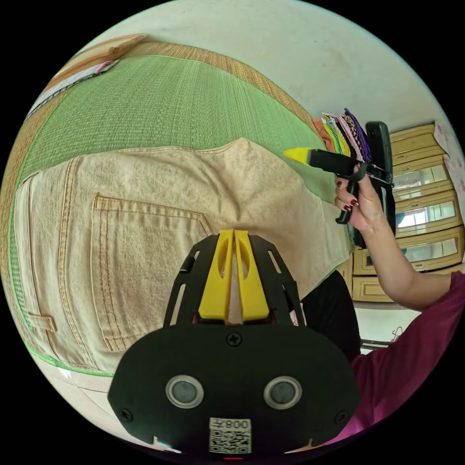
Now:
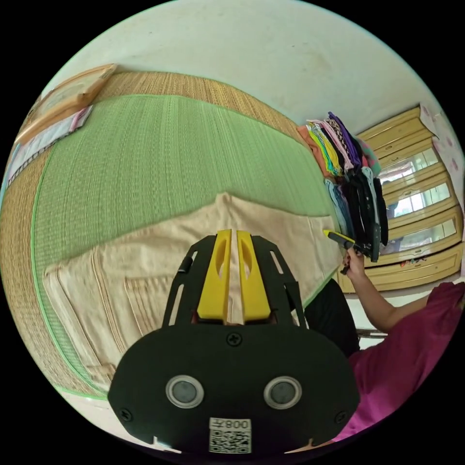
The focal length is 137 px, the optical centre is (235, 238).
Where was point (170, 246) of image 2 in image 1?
[164, 165]
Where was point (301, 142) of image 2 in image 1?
[314, 132]
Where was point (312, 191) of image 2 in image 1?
[323, 176]
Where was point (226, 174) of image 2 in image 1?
[240, 128]
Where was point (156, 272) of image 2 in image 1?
[137, 195]
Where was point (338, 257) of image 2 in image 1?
[344, 251]
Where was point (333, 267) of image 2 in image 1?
[339, 260]
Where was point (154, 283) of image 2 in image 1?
[130, 209]
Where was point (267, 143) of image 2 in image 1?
[282, 118]
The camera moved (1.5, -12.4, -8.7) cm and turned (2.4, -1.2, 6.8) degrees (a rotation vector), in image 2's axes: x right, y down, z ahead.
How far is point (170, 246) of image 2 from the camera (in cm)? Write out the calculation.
Same point in image 1: (164, 165)
Lens distortion: too large to triangulate
Estimated depth ≈ 30.5 cm
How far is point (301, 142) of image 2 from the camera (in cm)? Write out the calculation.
Same point in image 1: (314, 132)
Lens distortion: too large to triangulate
Estimated depth ≈ 104.9 cm
